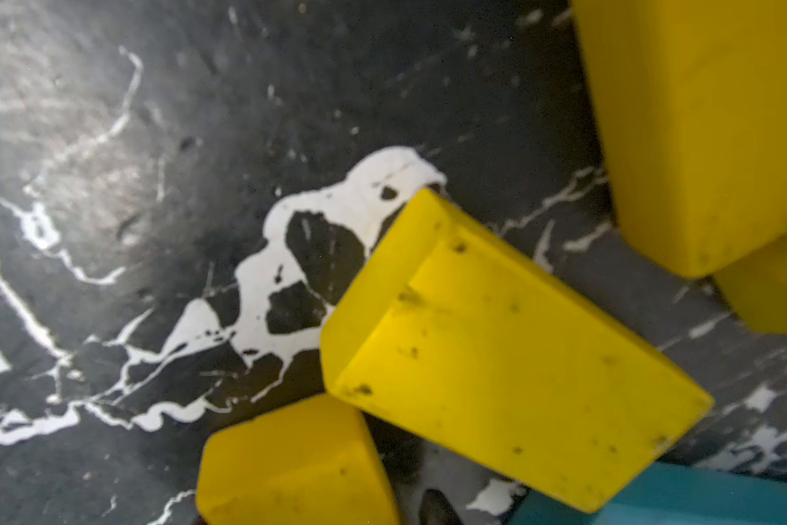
The arm sets a ruler down so it separates the yellow bar from the yellow block at [295, 471]. Which side of the ruler is the yellow bar on in the image, left or right?
Answer:
right
Turn the photo upside down with a half-turn. Is the yellow bar then to the right or left of the yellow block at [295, 471]?
Answer:
left
If you slide a sheet of paper down over the printed photo from its top edge, which of the yellow block at [295, 471] or the yellow bar gets hidden first?
Answer:
the yellow bar
